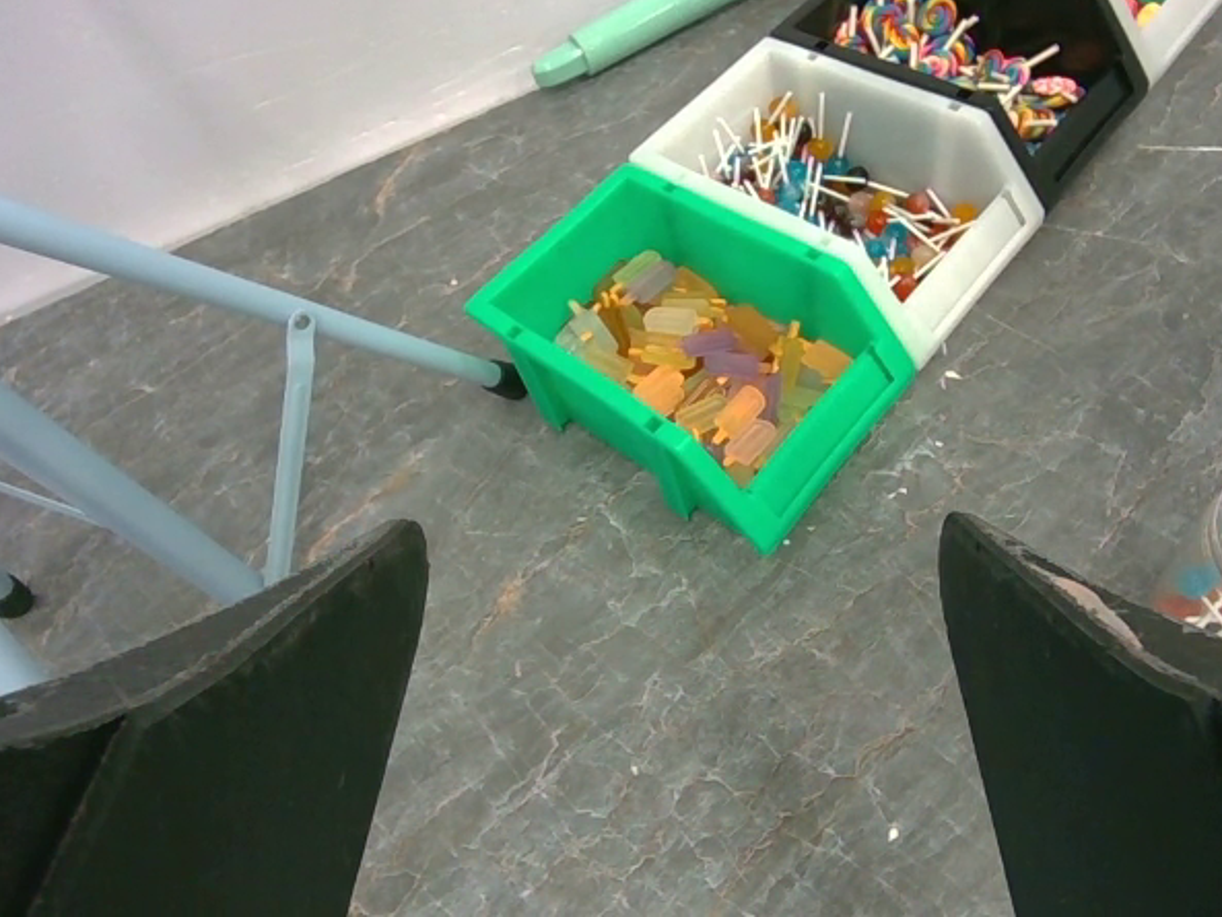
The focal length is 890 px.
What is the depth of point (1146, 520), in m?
0.395
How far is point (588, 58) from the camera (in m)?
0.626
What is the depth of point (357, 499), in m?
0.472
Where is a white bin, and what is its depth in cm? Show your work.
Location: (928, 143)
Endpoints: (721, 75), (998, 273)
Span in pixels = √((998 − 721)² + (273 − 75)²) = 340 px
Actual span ≈ 18.6 cm
Depth = focal length × actual span ÷ span in pixels = 890 × 18.6 ÷ 340 = 48.7 cm
